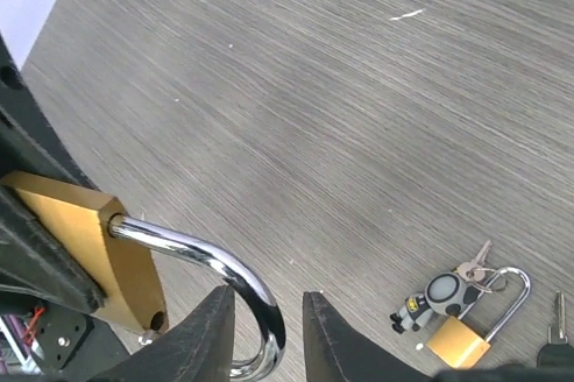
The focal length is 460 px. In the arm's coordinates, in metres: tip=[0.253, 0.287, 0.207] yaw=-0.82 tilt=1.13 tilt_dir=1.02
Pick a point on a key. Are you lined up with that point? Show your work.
Key: pixel (558, 353)
Where the gripper would land if it went straight down: (401, 320)
Offset right in the image ≈ 0.088 m
Offset up in the image ≈ -0.020 m
Image right, in the arm's axes = (cos(yaw), sin(yaw)) = (cos(-0.82), sin(-0.82)) = (0.682, -0.731)
Image up, in the arm's axes = (-sin(yaw), cos(yaw)) = (0.731, 0.682)
Move = offset right × image right + offset up × image up = 0.088 × (0.682, -0.731) + (-0.020) × (0.731, 0.682) = (0.045, -0.078) m
Target = tip + move = (0.253, 0.287) + (0.045, -0.078) = (0.298, 0.209) m
Distance to move = √(0.045² + (-0.078)²) = 0.090 m
Lined up (within 0.02 m)? 0.090 ≥ 0.02, so no
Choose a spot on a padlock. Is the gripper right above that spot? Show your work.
Padlock: pixel (454, 342)
Where the gripper would land if it went straight down: (401, 320)
Offset right in the image ≈ 0.032 m
Offset up in the image ≈ -0.014 m
Image right, in the arm's axes = (cos(yaw), sin(yaw)) = (cos(-0.82), sin(-0.82)) = (0.682, -0.731)
Image up, in the arm's axes = (-sin(yaw), cos(yaw)) = (0.731, 0.682)
Move = offset right × image right + offset up × image up = 0.032 × (0.682, -0.731) + (-0.014) × (0.731, 0.682) = (0.012, -0.033) m
Target = tip + move = (0.253, 0.287) + (0.012, -0.033) = (0.265, 0.254) m
Distance to move = √(0.012² + (-0.033)²) = 0.035 m
Lined up (within 0.02 m)? 0.035 ≥ 0.02, so no
